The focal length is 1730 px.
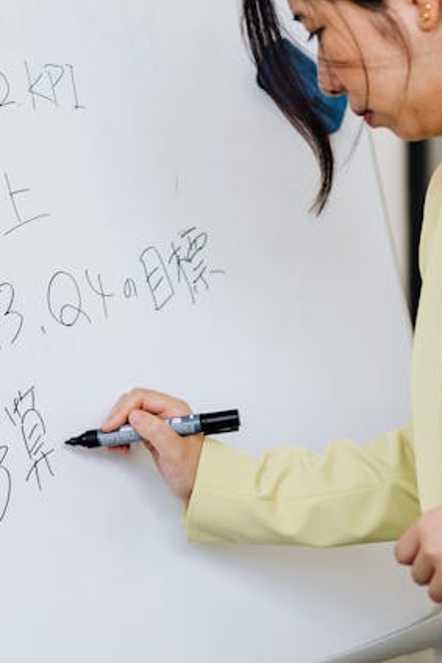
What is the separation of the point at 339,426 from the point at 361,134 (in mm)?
310

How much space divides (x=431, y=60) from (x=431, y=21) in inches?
1.4

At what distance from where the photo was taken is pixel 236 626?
162 cm

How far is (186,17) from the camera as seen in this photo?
168 centimetres

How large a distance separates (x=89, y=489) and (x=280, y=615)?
0.81 feet

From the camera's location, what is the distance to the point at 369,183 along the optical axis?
1835 millimetres

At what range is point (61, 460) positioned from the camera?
4.99 ft

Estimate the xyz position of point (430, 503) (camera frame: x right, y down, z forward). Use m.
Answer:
(0.16, 0.13, 1.36)

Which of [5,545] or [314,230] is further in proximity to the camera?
[314,230]

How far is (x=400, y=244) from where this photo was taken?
365cm

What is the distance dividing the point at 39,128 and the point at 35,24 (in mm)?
100

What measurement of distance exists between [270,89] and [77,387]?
376 millimetres

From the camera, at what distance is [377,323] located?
1.80 metres

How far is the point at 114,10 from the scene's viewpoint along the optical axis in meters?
1.62

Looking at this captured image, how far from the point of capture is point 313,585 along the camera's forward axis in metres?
1.69

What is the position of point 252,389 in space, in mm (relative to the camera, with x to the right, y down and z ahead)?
(30, 55, 1676)

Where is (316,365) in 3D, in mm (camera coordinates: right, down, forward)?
(95, 34, 1737)

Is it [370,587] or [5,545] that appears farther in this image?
[370,587]

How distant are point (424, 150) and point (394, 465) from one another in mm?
2241

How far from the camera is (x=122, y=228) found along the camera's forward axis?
62.8 inches
